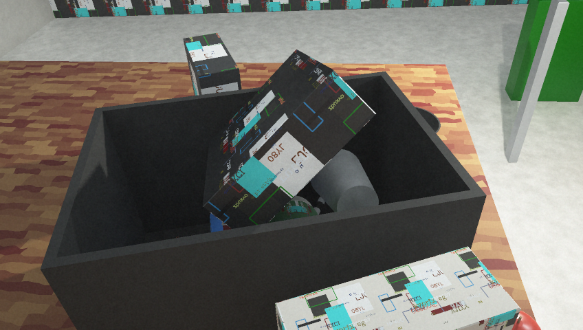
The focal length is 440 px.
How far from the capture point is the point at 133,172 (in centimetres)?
61.1

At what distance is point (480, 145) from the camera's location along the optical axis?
215.7 centimetres

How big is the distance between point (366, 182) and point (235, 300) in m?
0.216

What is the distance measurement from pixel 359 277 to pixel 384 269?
26 mm

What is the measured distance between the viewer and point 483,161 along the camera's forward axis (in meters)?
2.058

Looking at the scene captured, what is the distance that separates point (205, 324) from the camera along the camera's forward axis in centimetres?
43.3

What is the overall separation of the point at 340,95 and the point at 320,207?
26.0 centimetres

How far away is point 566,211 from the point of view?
1.776 metres

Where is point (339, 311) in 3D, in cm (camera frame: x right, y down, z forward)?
(3.4, 10.4, 31.4)

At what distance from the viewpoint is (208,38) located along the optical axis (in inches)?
30.09

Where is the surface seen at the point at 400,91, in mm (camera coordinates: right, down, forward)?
(136, -91, 552)

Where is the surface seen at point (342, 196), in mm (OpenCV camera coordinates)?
(61, 37, 528)

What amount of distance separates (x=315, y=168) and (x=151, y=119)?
0.267 metres

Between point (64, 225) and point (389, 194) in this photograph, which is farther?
point (389, 194)

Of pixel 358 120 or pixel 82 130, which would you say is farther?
pixel 82 130

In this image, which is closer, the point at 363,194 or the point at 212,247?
the point at 212,247

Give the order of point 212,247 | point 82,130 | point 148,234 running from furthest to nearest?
point 82,130, point 148,234, point 212,247

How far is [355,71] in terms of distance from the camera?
1096mm

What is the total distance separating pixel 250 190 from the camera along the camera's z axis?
0.402m

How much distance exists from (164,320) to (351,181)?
0.848 feet

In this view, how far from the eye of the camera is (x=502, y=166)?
201.9 cm

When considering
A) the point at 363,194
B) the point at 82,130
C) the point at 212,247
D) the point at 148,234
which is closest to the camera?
the point at 212,247

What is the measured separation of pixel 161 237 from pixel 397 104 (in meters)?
0.398
